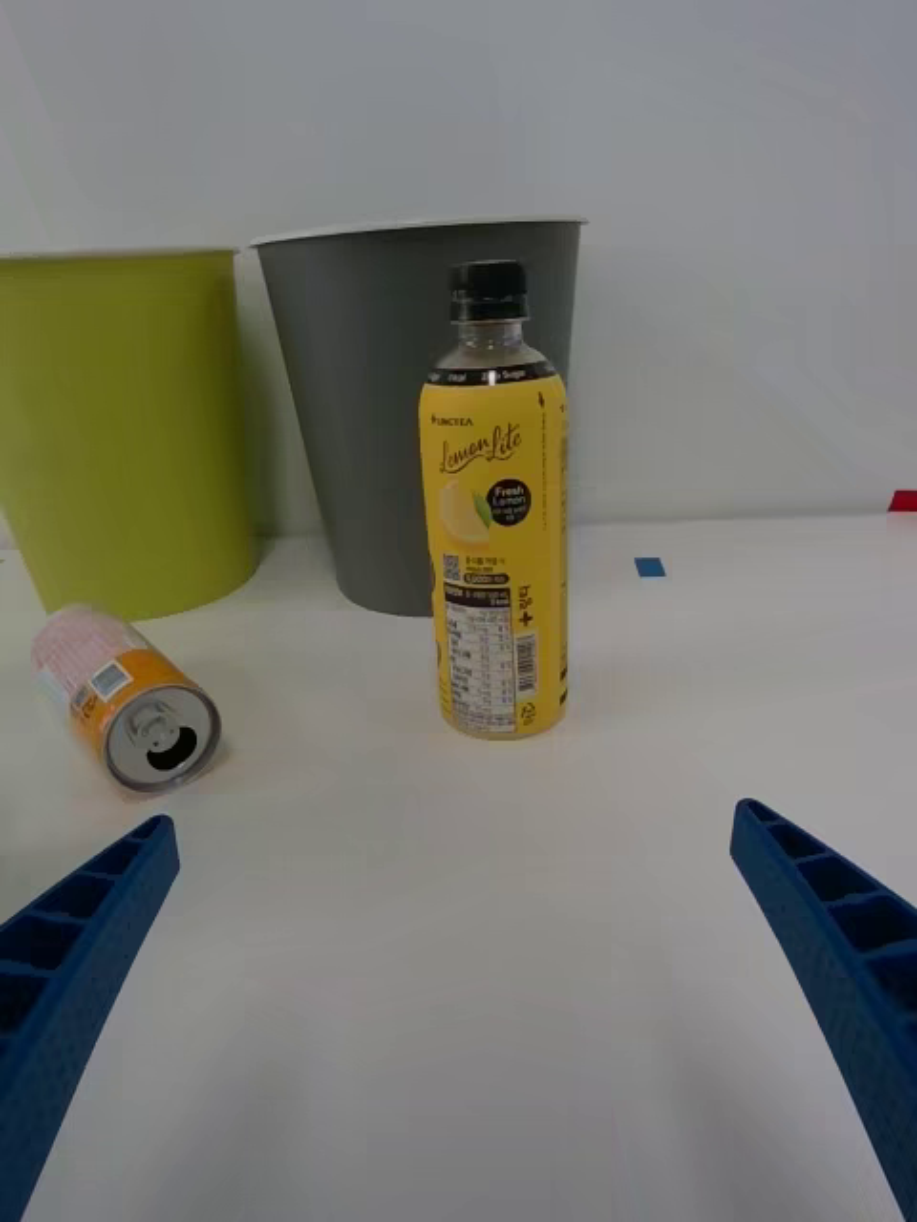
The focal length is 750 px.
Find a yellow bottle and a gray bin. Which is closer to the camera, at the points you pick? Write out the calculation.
Yellow bottle: pixel (491, 430), depth ≈ 29.5 cm
Gray bin: pixel (358, 333), depth ≈ 41.1 cm
Depths: 29.5 < 41.1
Closer: yellow bottle
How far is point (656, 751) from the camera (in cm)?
34.4
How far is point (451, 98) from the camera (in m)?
0.52
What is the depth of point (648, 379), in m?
0.60
